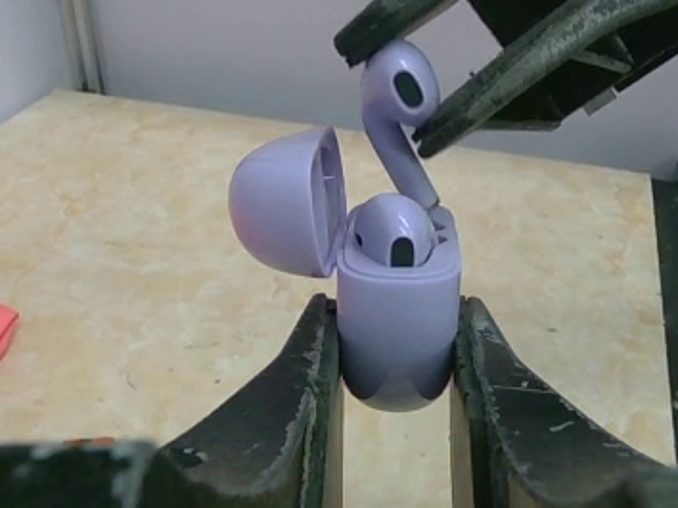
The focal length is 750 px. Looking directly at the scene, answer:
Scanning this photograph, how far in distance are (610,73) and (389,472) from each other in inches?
13.24

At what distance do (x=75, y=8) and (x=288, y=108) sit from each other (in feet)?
0.922

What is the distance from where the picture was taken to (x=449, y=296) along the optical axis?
11.4cm

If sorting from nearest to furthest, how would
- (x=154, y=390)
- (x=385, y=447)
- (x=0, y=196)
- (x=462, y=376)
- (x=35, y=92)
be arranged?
(x=462, y=376) → (x=385, y=447) → (x=154, y=390) → (x=0, y=196) → (x=35, y=92)

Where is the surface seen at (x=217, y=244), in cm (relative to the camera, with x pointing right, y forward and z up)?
(-10.4, 65.9, 0.9)

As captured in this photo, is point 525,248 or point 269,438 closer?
point 269,438

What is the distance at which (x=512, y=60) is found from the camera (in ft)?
0.409

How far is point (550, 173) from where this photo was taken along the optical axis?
760 mm

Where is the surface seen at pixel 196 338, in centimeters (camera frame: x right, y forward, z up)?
(-10.3, 56.0, -6.1)

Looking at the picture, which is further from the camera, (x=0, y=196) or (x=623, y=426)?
(x=0, y=196)

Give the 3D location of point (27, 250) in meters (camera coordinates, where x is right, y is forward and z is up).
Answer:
(-0.261, 0.653, 0.004)

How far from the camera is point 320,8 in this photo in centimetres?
83.0

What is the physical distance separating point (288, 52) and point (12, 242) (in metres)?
0.379

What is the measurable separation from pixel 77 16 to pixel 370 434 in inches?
26.82

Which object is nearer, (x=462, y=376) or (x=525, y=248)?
(x=462, y=376)

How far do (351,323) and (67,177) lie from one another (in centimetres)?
69.6

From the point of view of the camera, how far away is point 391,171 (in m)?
0.133

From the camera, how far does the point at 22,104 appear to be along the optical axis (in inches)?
35.00

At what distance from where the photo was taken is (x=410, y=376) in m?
0.116

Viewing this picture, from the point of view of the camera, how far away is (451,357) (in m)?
0.121

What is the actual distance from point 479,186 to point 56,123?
47.5 cm

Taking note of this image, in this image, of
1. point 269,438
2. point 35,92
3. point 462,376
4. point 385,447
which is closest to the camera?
point 269,438

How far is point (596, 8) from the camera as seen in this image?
12.7 cm
